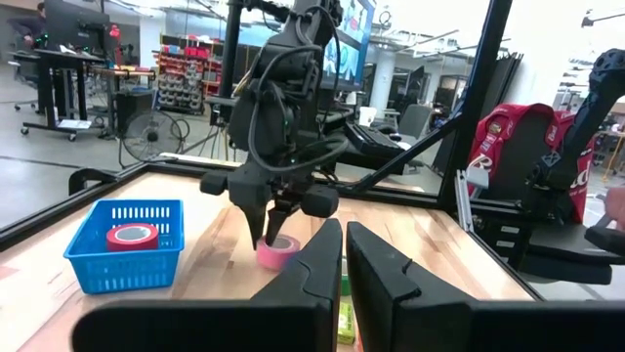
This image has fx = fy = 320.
> Which one, the red tape roll at (131, 236) or the pink roll at (274, 255), is not the leftmost of the two?
The pink roll
> Would pulling the red tape roll at (131, 236) toward the pink roll at (274, 255) mean dragging it to the right in the image?
Yes
> After the wrist spins the camera 360 degrees about its viewing axis, where does the basket at (109, 272) appear, left or right?
Left
